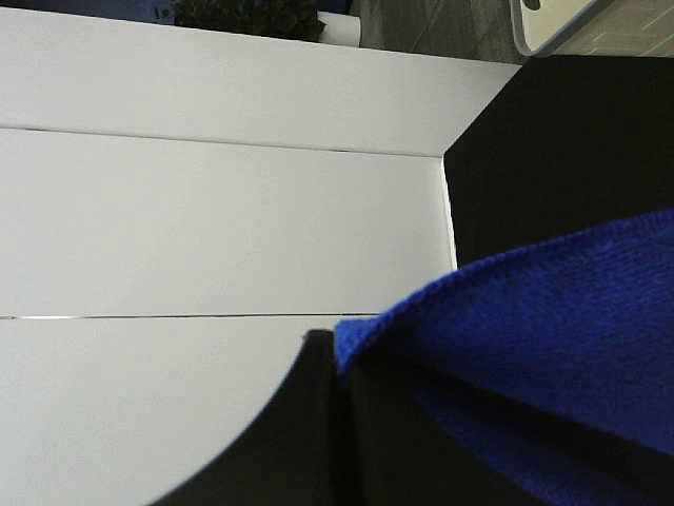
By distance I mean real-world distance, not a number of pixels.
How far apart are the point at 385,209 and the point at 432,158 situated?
208 millimetres

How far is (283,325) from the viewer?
43.72 inches

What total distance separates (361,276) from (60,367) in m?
0.631

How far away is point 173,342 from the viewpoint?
1.060 m

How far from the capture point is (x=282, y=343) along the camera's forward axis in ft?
3.595

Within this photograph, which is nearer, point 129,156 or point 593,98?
point 593,98

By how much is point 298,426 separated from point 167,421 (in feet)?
3.401

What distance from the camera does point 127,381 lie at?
3.339 ft

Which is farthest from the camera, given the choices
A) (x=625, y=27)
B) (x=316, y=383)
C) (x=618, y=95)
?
(x=618, y=95)

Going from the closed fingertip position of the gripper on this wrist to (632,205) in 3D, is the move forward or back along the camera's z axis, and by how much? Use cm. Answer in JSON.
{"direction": "forward", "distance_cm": 57.0}

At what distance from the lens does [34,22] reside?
128.2 centimetres

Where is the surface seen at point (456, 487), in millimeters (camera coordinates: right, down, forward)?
(14, 30, 62)

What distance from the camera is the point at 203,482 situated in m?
0.063

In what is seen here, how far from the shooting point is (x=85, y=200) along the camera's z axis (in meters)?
1.132

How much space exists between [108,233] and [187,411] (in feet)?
1.343

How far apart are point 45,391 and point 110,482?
0.206 metres

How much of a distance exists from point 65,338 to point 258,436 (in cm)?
109.3

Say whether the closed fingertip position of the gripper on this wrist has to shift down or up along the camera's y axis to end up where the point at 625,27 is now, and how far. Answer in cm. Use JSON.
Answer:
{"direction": "up", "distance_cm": 24.8}

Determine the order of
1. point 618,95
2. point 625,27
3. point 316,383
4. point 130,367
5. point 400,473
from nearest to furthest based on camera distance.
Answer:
1. point 400,473
2. point 316,383
3. point 625,27
4. point 618,95
5. point 130,367

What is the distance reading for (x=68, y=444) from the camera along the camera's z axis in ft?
3.139

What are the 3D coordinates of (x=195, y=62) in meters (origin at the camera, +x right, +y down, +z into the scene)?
(-0.356, -0.427, 1.334)

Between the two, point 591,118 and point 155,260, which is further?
point 155,260

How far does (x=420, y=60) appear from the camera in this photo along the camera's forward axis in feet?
4.905

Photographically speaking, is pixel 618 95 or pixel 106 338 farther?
pixel 106 338

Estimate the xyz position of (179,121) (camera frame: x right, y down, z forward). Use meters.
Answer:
(-0.373, -0.260, 1.252)

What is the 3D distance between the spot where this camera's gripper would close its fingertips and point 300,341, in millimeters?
1006

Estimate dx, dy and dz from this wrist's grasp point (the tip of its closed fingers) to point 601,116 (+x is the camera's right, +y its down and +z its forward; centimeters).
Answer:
(38.1, -19.4, 62.8)
